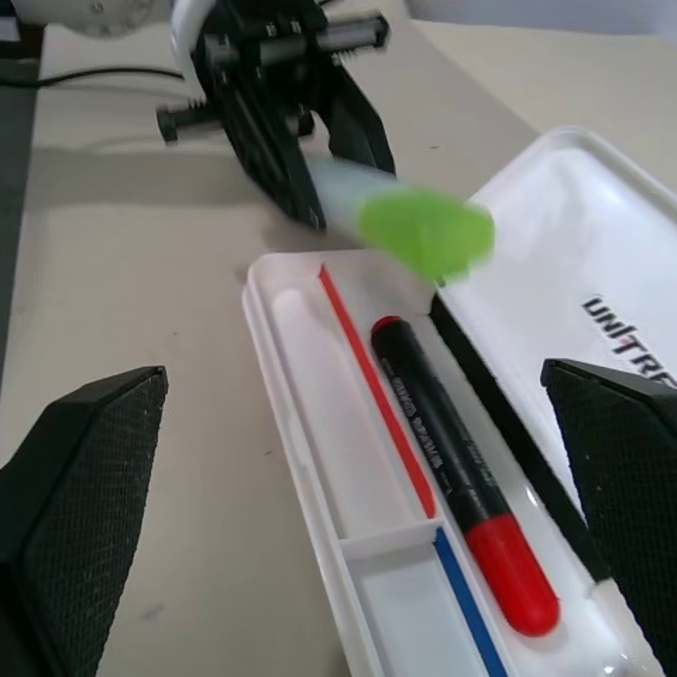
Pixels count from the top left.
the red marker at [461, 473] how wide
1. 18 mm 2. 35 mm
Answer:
1
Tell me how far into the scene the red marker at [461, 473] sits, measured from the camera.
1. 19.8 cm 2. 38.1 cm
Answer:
1
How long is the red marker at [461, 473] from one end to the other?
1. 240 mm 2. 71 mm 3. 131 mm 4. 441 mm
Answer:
3
